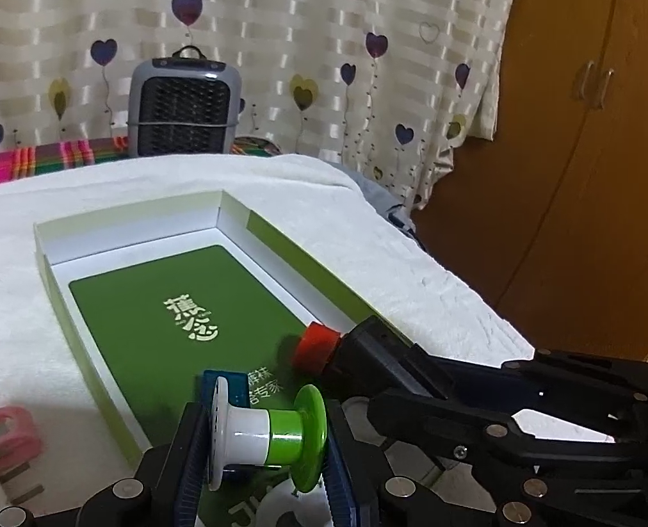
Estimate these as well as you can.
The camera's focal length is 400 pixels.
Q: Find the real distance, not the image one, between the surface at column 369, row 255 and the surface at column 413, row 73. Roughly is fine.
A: 0.68 m.
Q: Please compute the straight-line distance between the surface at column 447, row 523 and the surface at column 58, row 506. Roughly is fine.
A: 0.15 m.
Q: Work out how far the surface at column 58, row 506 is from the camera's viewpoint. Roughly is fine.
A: 0.11 m.
